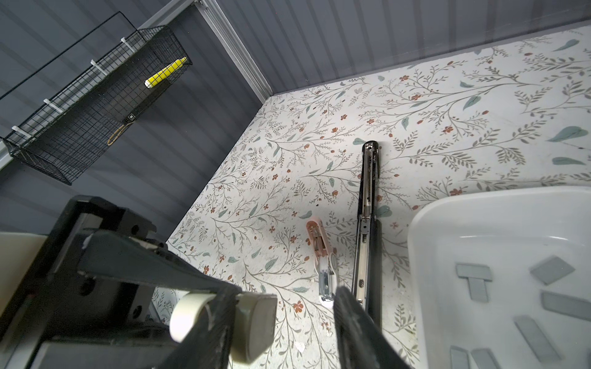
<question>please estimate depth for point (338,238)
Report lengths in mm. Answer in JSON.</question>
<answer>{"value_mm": 332}</answer>
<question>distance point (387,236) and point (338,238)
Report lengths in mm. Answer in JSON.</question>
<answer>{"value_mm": 71}</answer>
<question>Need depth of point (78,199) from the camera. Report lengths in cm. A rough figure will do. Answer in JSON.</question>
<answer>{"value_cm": 12}</answer>
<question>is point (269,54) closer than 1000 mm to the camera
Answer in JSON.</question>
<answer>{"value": true}</answer>
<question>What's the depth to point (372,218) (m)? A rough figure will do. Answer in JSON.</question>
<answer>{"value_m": 0.29}</answer>
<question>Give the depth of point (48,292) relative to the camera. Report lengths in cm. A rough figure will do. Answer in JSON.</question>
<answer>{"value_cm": 10}</answer>
